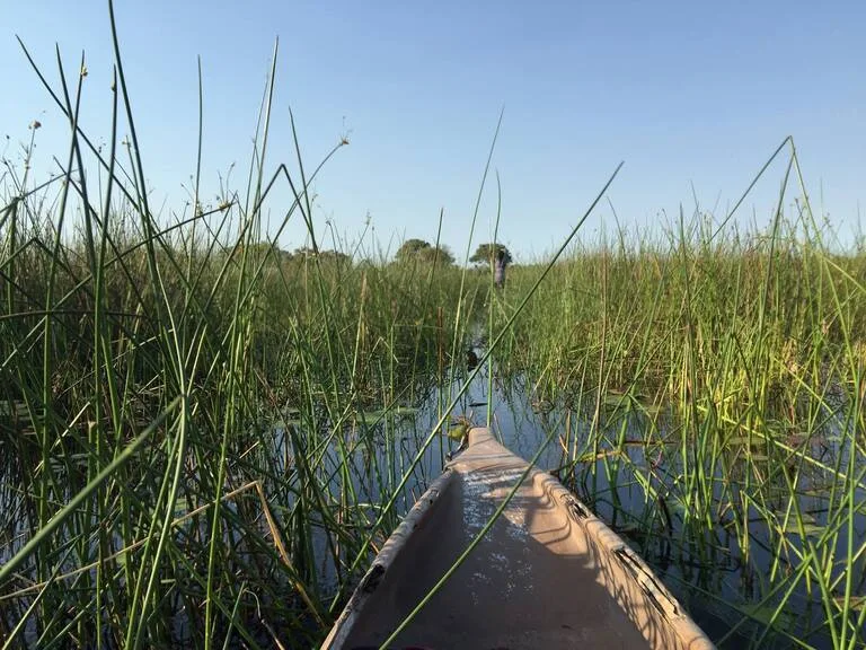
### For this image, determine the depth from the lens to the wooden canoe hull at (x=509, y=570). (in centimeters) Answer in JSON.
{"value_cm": 112.5}

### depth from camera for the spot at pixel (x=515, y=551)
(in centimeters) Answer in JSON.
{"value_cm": 114.4}

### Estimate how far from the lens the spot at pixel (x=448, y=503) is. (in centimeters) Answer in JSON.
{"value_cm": 118.9}

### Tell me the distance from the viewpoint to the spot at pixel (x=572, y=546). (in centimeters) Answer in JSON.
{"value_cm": 111.2}

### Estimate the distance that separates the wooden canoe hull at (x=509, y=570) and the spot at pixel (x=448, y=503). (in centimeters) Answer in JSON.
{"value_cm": 14.5}

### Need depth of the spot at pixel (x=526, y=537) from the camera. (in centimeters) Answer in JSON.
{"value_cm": 115.2}

